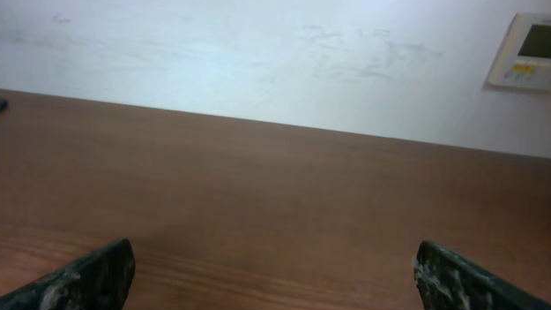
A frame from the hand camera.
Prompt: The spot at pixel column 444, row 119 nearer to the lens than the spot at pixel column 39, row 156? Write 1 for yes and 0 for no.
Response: 0

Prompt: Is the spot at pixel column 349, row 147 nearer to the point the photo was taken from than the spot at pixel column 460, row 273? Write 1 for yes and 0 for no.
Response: 0

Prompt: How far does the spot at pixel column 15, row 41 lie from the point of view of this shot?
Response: 0.630 m.

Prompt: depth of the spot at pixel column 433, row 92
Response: 0.569 m.

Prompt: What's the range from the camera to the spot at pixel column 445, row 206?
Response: 0.433 m.

